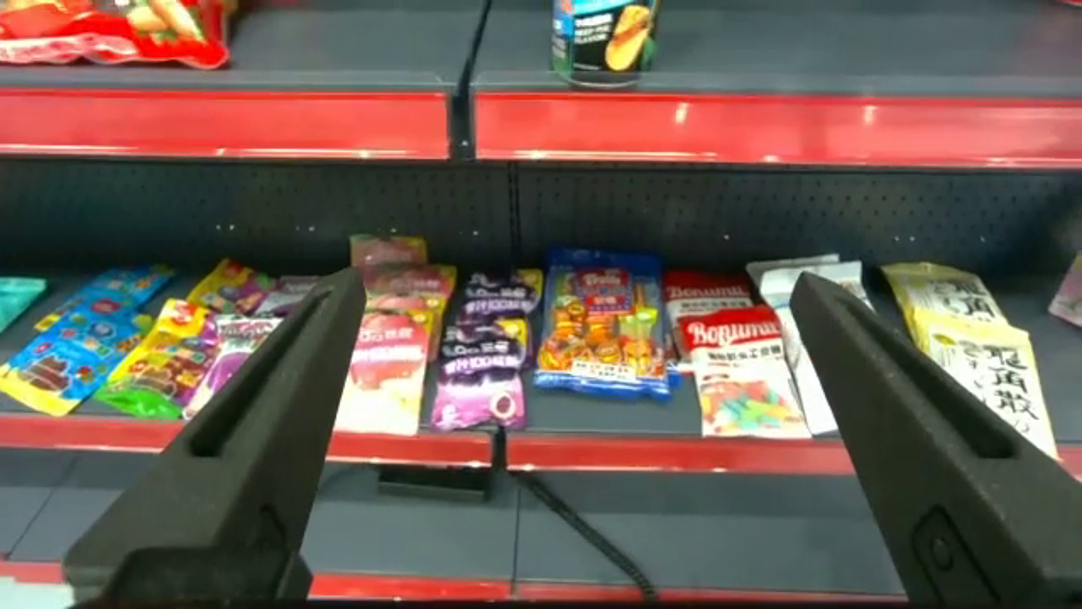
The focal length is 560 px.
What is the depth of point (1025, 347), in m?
0.71
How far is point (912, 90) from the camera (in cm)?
33.4
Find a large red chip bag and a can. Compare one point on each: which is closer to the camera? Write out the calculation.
Large red chip bag: pixel (54, 31), depth ≈ 37.4 cm
Can: pixel (602, 27), depth ≈ 32.0 cm
Compare the depths: 32.0 < 37.4
Closer: can
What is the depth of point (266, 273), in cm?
85.5
